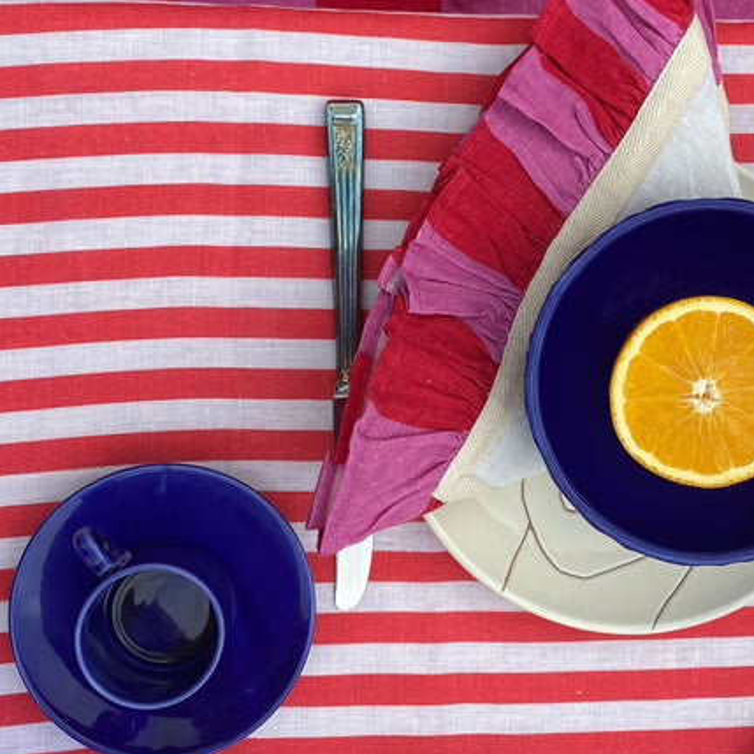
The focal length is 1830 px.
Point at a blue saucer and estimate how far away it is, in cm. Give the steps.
Position in the image: (231, 572)
Edges: (25, 681), (299, 543)
Apparent size = √((299 − 25)² + (681 − 543)²) = 307 px
Actual size ≈ 12.9 cm
Distance from the camera = focal length × actual size / apparent size = 1830 × 12.9 / 307 = 76.9 cm
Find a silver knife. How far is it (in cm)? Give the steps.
Position in the image: (348, 296)
Edges: (341, 101), (352, 605)
Apparent size = √((352 − 341)² + (605 − 101)²) = 504 px
Actual size ≈ 22.5 cm
Distance from the camera = focal length × actual size / apparent size = 1830 × 22.5 / 504 = 81.7 cm
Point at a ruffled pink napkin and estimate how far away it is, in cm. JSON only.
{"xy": [524, 227], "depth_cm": 78.4}
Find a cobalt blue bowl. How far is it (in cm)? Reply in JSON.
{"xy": [746, 275], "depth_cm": 78.7}
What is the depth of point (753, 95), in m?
0.84
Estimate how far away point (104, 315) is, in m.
0.81
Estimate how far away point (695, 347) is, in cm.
74.8
